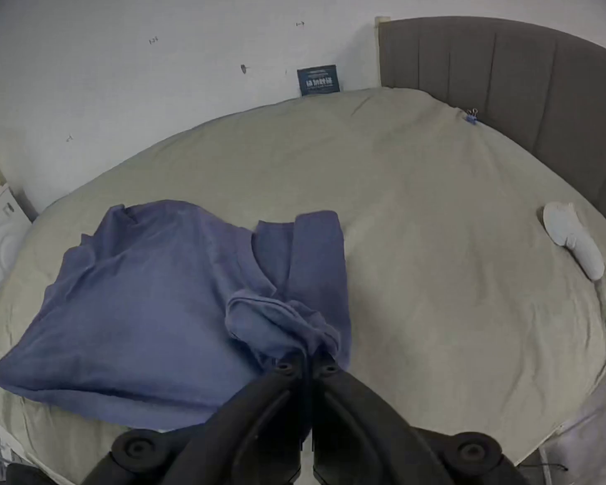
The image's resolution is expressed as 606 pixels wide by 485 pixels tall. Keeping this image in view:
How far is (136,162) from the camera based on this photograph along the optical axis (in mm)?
761

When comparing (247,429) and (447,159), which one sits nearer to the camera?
(247,429)

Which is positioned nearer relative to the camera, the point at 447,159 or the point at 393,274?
the point at 393,274

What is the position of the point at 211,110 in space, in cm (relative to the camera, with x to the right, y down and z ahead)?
(-41.5, -59.3, 90.8)

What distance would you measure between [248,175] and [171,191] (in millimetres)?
179

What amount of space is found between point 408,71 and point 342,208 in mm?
717

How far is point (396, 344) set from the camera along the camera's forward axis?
180 millimetres

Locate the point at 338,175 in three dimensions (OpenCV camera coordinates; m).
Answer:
(0.054, -0.105, 0.354)

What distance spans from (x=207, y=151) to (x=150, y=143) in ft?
2.12

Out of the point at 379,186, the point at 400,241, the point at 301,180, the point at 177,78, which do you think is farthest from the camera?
the point at 177,78

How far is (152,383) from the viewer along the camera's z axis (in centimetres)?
16.7

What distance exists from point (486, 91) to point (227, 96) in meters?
0.96

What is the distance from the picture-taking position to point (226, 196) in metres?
0.37

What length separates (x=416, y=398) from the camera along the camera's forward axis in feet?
0.48

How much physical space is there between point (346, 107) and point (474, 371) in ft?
2.23

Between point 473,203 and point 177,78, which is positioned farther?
point 177,78

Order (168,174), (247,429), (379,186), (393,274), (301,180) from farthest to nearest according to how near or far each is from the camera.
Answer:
(168,174), (301,180), (379,186), (393,274), (247,429)

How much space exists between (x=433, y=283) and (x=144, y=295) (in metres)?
0.32

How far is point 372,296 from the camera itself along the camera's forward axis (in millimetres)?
216

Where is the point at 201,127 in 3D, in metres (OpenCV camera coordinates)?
(-0.424, -0.484, 0.861)

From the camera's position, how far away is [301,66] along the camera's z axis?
2.795 ft

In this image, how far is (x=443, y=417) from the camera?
13.0 centimetres

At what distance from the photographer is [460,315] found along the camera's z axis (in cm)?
18.1
